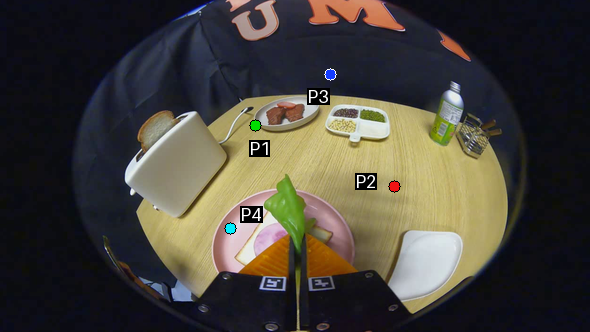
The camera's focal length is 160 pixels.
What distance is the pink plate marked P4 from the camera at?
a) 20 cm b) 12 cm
a) 20 cm
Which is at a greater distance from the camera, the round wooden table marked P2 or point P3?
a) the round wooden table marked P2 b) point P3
b) point P3
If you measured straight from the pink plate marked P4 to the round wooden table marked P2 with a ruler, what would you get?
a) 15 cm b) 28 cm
b) 28 cm
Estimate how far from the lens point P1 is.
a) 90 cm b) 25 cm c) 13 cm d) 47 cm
d) 47 cm
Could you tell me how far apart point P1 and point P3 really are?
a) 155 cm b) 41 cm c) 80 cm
b) 41 cm
